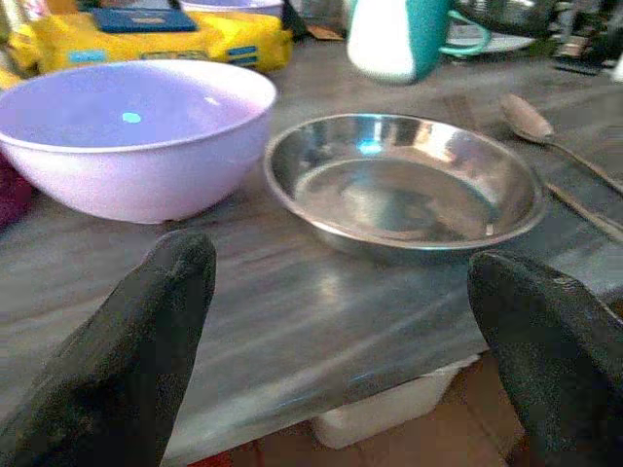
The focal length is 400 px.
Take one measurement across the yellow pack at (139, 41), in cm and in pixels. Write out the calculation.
Real size: about 25.9 cm
Edges: (9, 42), (291, 41)
Apparent size = sqrt((291 - 9)^2 + (42 - 41)^2) = 282 px
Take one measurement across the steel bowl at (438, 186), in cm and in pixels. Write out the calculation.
Real size: about 15.1 cm
Edges: (270, 186), (544, 186)
Apparent size = 544 - 270 = 274 px
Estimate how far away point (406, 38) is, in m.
0.268
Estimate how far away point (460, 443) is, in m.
0.827
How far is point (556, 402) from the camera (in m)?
0.068
